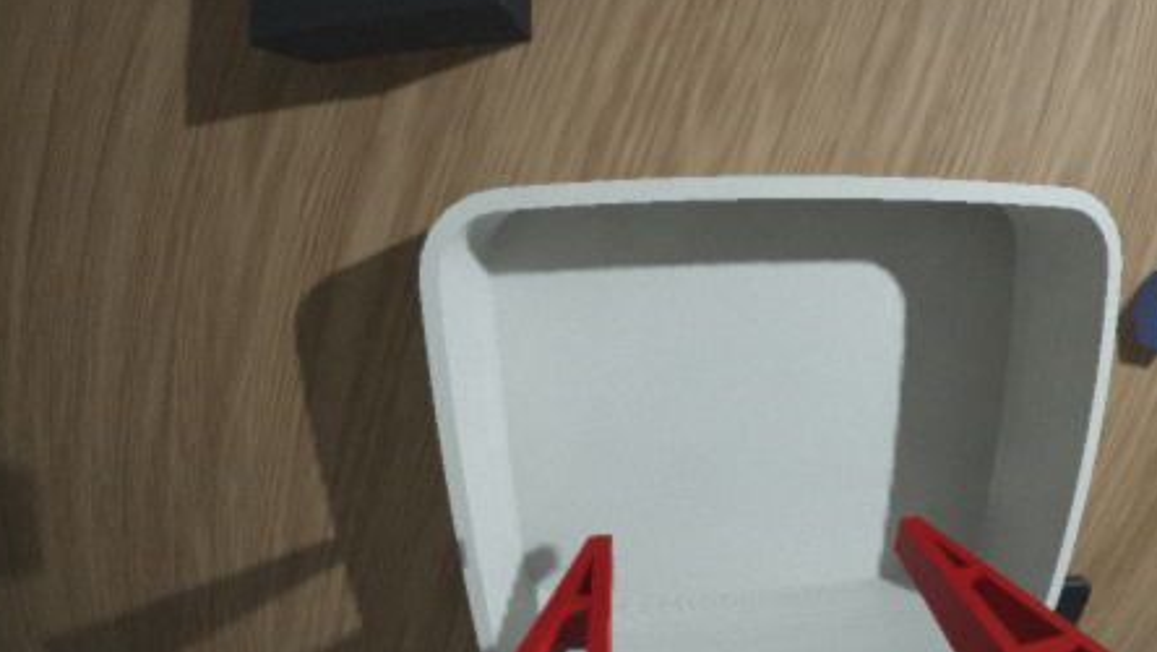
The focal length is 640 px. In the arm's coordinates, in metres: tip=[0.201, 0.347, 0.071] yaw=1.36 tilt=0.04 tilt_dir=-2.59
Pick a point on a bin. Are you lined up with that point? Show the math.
Bin: at (764, 410)
Spot straight below the gripper: (717, 410)
Gap right in the picture ≈ 0.017 m
Gap up in the picture ≈ 0.000 m
Picture right, in the arm's axes = (cos(yaw), sin(yaw)) = (cos(1.36), sin(1.36)) = (0.209, 0.978)
Picture up, in the arm's axes = (-sin(yaw), cos(yaw)) = (-0.978, 0.209)
Move = gap right × picture right + gap up × picture up = 0.017 × (0.209, 0.978) + 0.000 × (-0.978, 0.209) = (0.004, 0.017) m
New position = tip + move = (0.201, 0.347) + (0.004, 0.017) = (0.205, 0.364) m
Distance to move = √(0.004² + 0.017²) = 0.017 m
Lined up (within 0.02 m)? 0.017 < 0.02, so yes
